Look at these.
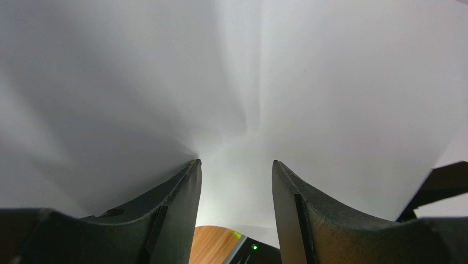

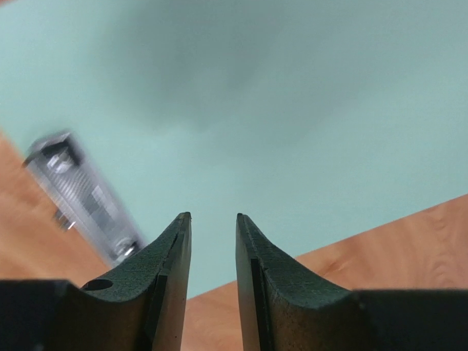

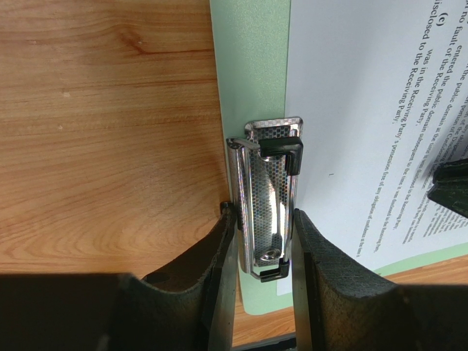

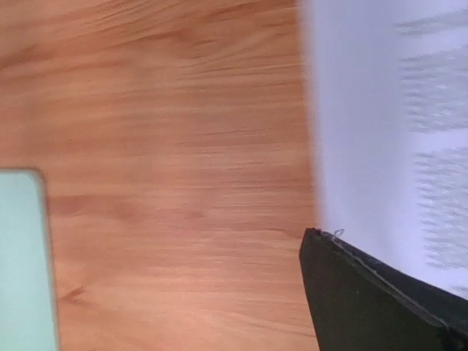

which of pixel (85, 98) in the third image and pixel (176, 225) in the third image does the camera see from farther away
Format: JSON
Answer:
{"value": "pixel (176, 225) in the third image"}
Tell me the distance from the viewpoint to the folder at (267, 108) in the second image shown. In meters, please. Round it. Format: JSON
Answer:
{"value_m": 0.19}
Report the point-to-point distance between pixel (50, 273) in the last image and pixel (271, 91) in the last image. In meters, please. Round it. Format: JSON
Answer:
{"value_m": 0.19}
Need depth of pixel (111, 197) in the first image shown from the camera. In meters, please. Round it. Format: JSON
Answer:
{"value_m": 0.11}
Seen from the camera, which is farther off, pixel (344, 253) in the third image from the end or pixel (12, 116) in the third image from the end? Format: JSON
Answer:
{"value": "pixel (344, 253) in the third image from the end"}
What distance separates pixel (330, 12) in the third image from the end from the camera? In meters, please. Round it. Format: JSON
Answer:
{"value_m": 0.17}
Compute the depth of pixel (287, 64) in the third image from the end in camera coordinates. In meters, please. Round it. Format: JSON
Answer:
{"value_m": 0.18}
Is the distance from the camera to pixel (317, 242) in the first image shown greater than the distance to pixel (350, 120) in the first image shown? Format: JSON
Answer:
{"value": false}
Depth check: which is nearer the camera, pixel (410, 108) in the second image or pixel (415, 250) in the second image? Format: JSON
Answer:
{"value": "pixel (410, 108) in the second image"}
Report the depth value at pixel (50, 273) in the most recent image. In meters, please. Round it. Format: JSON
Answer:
{"value_m": 0.36}
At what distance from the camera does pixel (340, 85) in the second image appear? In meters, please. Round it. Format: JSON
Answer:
{"value_m": 0.19}
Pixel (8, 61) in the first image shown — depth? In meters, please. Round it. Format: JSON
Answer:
{"value_m": 0.06}
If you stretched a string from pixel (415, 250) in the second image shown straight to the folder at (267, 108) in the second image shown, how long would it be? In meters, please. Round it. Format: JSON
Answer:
{"value_m": 0.21}
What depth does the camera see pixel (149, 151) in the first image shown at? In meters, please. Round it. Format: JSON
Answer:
{"value_m": 0.11}
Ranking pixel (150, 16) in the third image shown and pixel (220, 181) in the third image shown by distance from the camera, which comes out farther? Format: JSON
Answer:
{"value": "pixel (220, 181) in the third image shown"}
